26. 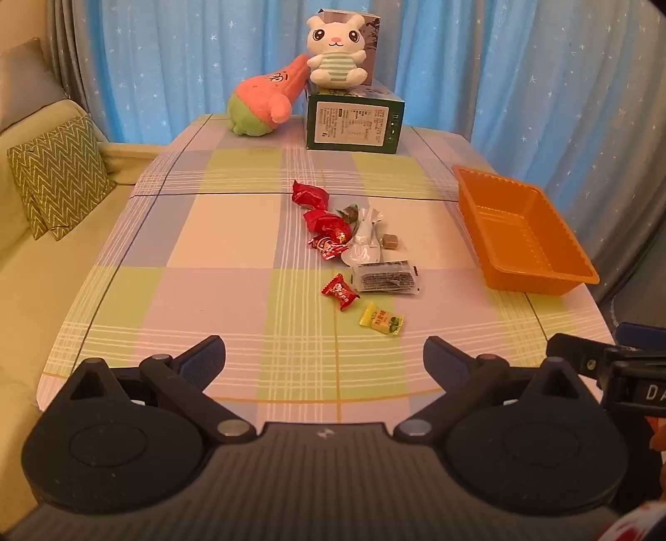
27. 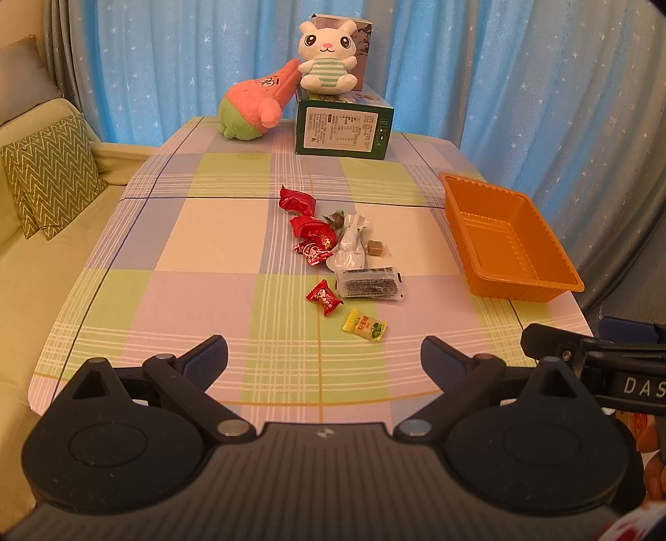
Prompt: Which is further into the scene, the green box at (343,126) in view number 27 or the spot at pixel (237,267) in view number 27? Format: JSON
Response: {"estimate": "green box at (343,126) in view number 27"}

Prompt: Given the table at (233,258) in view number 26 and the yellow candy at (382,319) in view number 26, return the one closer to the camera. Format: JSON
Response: {"estimate": "yellow candy"}

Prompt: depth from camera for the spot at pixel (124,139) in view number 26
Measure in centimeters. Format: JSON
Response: {"estimate_cm": 115.2}

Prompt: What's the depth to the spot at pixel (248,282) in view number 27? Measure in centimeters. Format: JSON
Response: {"estimate_cm": 38.3}

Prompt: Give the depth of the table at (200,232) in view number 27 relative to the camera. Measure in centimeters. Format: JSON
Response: {"estimate_cm": 43.8}

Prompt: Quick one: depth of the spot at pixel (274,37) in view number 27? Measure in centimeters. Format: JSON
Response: {"estimate_cm": 79.2}

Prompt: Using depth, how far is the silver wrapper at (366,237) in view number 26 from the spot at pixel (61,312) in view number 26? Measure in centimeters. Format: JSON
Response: {"estimate_cm": 85.4}

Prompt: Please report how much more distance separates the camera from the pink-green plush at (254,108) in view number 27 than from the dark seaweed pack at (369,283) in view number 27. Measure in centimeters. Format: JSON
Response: {"estimate_cm": 23.3}

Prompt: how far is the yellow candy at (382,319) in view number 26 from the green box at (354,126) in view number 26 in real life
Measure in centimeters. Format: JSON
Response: {"estimate_cm": 44.4}

